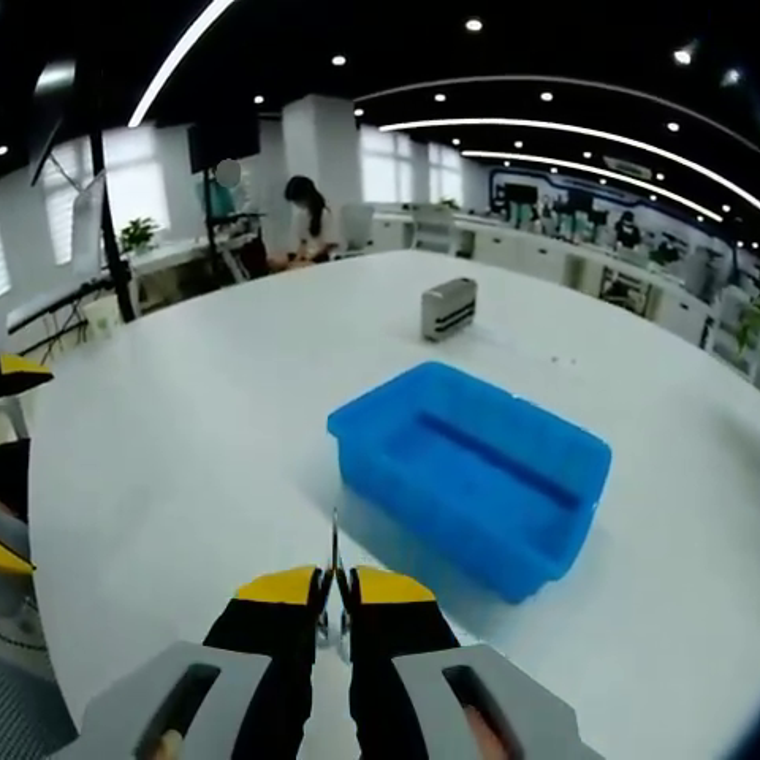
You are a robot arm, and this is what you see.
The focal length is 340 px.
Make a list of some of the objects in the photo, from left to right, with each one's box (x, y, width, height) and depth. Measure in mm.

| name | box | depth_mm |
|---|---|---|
| green potted plant | [119, 217, 39, 38] | 2362 |
| white desk | [128, 233, 128, 44] | 1863 |
| black monitor | [188, 114, 72, 60] | 1314 |
| blue plastic bin | [328, 363, 283, 240] | 222 |
| white office chair | [331, 204, 43, 56] | 2133 |
| white office chair | [412, 206, 44, 49] | 2576 |
| gray metal box | [421, 279, 57, 63] | 405 |
| black monitor | [505, 182, 33, 24] | 3870 |
| black monitor | [568, 188, 24, 26] | 3293 |

